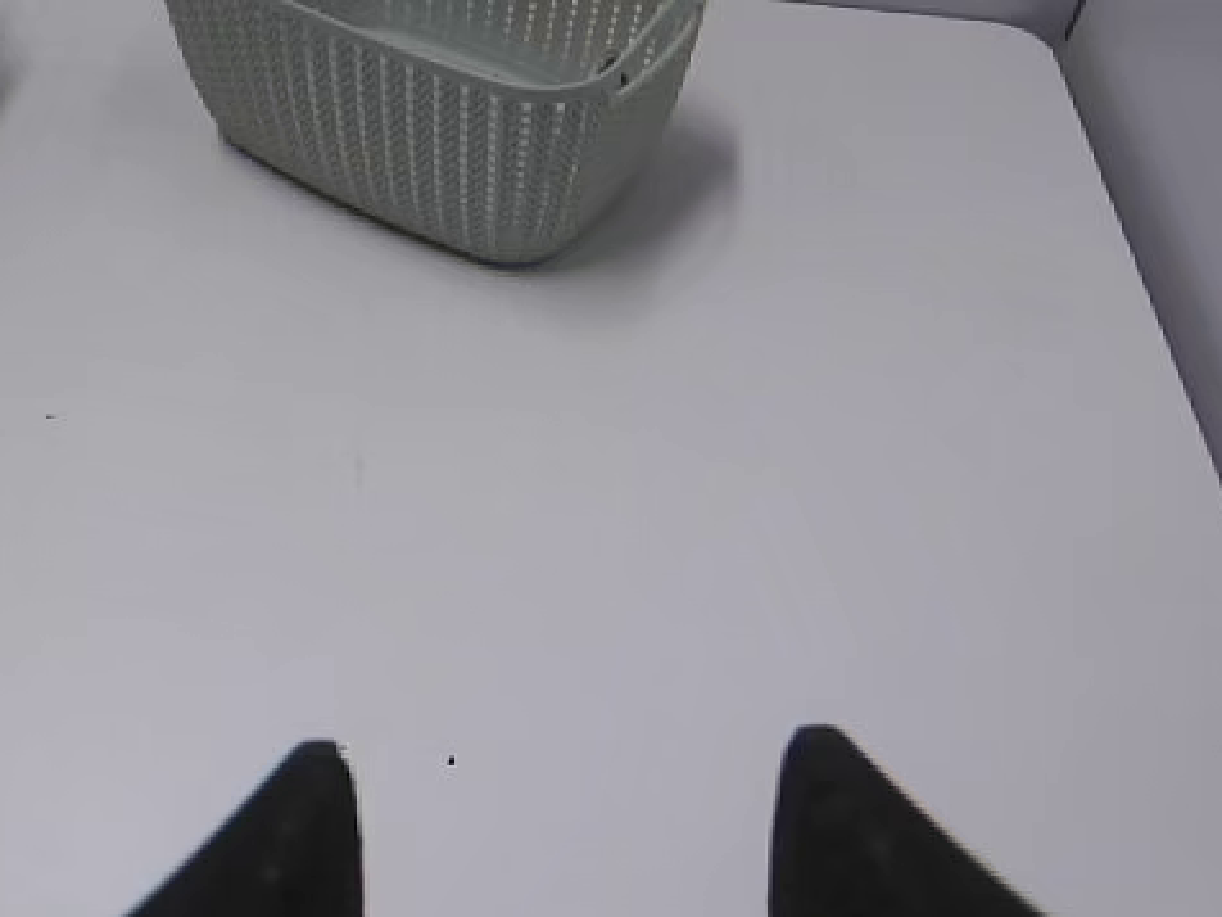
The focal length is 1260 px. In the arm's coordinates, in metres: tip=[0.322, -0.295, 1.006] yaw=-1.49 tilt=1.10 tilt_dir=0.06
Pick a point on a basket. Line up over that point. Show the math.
Basket: pixel (481, 127)
Spot straight below the gripper: below the image
Error right in the image ≈ -0.019 m
Error up in the image ≈ 0.355 m
Image right, in the arm's axes = (cos(yaw), sin(yaw)) = (cos(-1.49), sin(-1.49)) = (0.081, -0.997)
Image up, in the arm's axes = (-sin(yaw), cos(yaw)) = (0.997, 0.081)
Move = error right × image right + error up × image up = -0.019 × (0.081, -0.997) + 0.355 × (0.997, 0.081) = (0.352, 0.048) m
Goal = tip + move = (0.322, -0.295) + (0.352, 0.048) = (0.674, -0.247) m
Length of the move = √(0.352² + 0.048²) = 0.355 m
Lined up before the move (within 0.02 m)? 0.355 ≥ 0.02, so no
